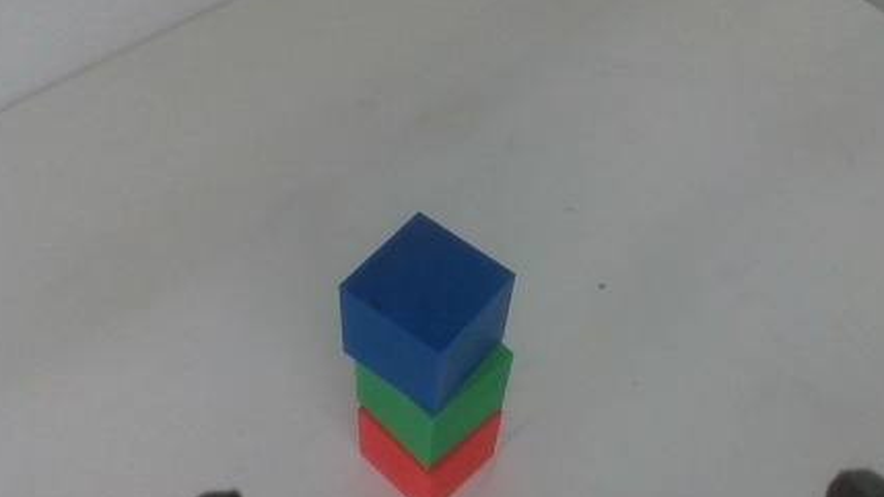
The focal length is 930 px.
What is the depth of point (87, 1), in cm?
56.6
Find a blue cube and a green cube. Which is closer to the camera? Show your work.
Blue cube: at (423, 295), depth: about 35.8 cm
Green cube: at (427, 434), depth: about 40.4 cm
Comparison: 35.8 < 40.4
Answer: blue cube
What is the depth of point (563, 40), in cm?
70.4
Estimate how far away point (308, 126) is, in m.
0.639
